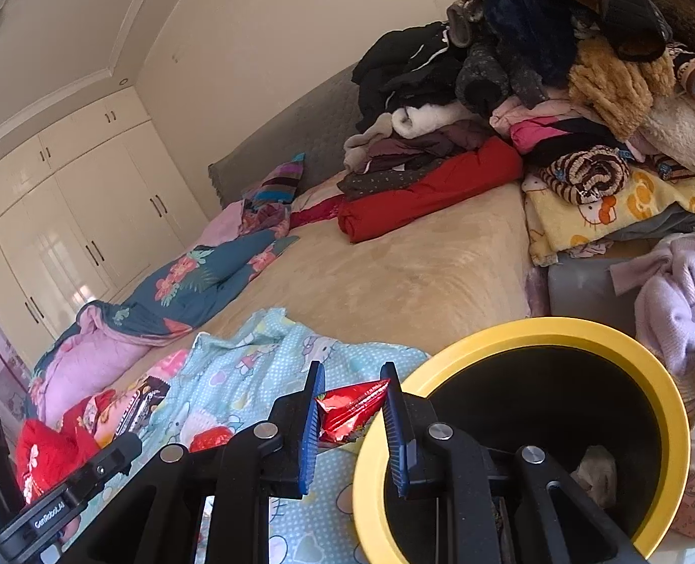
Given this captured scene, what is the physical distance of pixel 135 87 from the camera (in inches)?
87.63

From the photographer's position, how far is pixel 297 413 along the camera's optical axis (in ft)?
0.290

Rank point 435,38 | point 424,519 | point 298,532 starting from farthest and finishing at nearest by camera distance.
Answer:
point 435,38 → point 298,532 → point 424,519

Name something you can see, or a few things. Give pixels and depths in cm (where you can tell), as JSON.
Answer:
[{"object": "yellow-rimmed black bin", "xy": [657, 368]}, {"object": "crumpled red foil wrapper", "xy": [350, 408], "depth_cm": 10.2}]

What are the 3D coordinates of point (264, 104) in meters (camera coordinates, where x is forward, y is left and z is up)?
(1.789, 0.561, 1.205)

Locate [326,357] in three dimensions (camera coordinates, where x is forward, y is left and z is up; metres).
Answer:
(0.400, 0.028, -0.100)

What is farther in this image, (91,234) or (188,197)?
(188,197)

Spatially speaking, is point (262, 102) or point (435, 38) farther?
point (262, 102)

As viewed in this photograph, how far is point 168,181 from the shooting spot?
8.663 feet

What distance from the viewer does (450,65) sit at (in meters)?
0.633

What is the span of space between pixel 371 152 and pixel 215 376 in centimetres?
69.0

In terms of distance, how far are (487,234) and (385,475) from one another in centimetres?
47.9

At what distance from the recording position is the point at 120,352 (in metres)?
0.962

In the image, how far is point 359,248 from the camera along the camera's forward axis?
2.554 ft

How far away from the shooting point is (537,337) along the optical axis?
0.818 ft

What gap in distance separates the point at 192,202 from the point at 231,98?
4.380ft

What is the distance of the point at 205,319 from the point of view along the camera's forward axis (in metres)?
0.924

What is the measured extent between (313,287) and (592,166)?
0.690 metres
